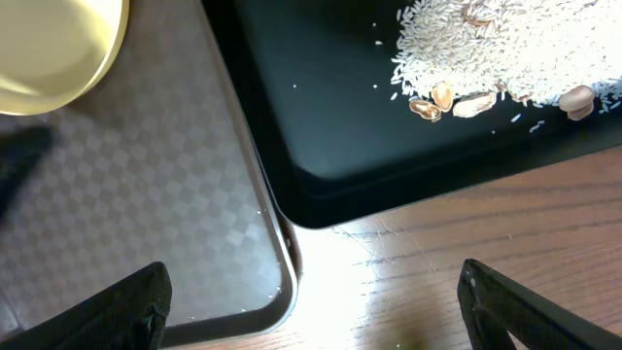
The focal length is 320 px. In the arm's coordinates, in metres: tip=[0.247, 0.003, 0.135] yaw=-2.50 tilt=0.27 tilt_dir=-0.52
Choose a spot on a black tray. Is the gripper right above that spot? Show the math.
Black tray: at (360, 159)
Spot straight below the gripper: (331, 186)
Offset right in the image ≈ 0.021 m
Offset up in the image ≈ 0.021 m
Image right, in the arm's axes = (cos(yaw), sin(yaw)) = (cos(-2.50), sin(-2.50)) = (-0.801, -0.598)
Image up, in the arm's axes = (-sin(yaw), cos(yaw)) = (0.598, -0.801)
Move = offset right × image right + offset up × image up = 0.021 × (-0.801, -0.598) + 0.021 × (0.598, -0.801) = (-0.004, -0.029) m
Target = tip + move = (0.247, 0.003) + (-0.004, -0.029) = (0.243, -0.026) m
Length of the move = √((-0.004)² + (-0.029)²) = 0.029 m
Lined up (within 0.02 m)? 0.029 ≥ 0.02, so no
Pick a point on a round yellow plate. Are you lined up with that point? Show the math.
Round yellow plate: at (61, 34)
Spot straight below the gripper: (331, 186)
Offset right in the image ≈ -0.204 m
Offset up in the image ≈ 0.113 m
Image right, in the arm's axes = (cos(yaw), sin(yaw)) = (cos(-2.50), sin(-2.50)) = (-0.801, -0.598)
Image up, in the arm's axes = (-sin(yaw), cos(yaw)) = (0.598, -0.801)
Move = offset right × image right + offset up × image up = -0.204 × (-0.801, -0.598) + 0.113 × (0.598, -0.801) = (0.231, 0.031) m
Target = tip + move = (0.247, 0.003) + (0.231, 0.031) = (0.478, 0.034) m
Length of the move = √(0.231² + 0.031²) = 0.233 m
Lined up (within 0.02 m)? 0.233 ≥ 0.02, so no
